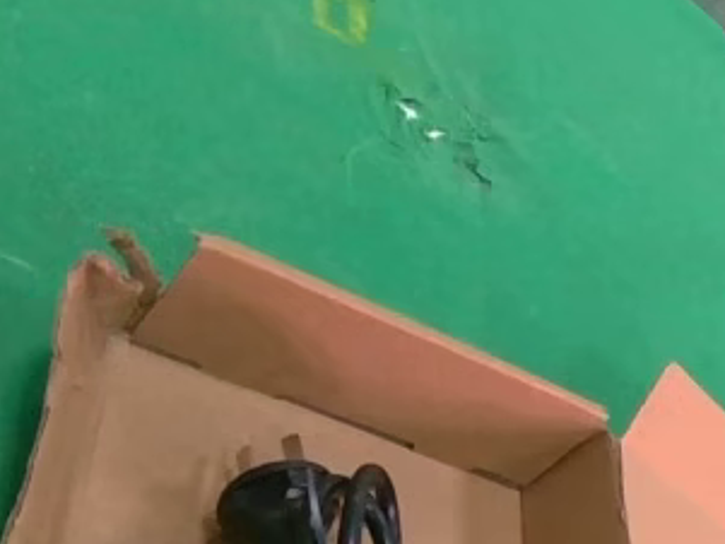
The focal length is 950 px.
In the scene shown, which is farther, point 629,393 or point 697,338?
point 697,338

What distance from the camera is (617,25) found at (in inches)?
27.47

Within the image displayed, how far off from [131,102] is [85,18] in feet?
0.13

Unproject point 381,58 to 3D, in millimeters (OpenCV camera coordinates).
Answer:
(11, -109, 497)

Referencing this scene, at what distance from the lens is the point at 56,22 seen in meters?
0.38

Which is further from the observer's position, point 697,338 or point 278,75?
point 697,338

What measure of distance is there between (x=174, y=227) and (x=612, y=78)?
391mm

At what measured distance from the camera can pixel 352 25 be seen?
0.50 meters

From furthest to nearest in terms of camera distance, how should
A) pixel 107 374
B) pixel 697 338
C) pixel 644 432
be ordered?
pixel 697 338
pixel 644 432
pixel 107 374

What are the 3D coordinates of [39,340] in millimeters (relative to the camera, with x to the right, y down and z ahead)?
(-99, 22, 309)

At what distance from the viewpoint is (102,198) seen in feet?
1.15

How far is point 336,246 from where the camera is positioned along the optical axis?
1.334 ft

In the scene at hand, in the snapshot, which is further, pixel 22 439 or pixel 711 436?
pixel 711 436

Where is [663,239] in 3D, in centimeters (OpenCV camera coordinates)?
(18.8, -2.1, 57.4)

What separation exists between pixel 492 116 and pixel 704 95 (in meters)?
0.29

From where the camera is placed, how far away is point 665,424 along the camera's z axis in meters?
0.39

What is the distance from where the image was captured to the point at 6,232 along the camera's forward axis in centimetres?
32.2

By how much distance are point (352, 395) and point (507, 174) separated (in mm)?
209

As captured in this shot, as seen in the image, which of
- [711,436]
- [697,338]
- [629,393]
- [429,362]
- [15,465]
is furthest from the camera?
[697,338]

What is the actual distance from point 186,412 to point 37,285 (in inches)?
2.44

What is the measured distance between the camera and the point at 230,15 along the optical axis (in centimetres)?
44.5

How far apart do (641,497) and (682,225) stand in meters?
0.29

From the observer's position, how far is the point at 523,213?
0.50 meters
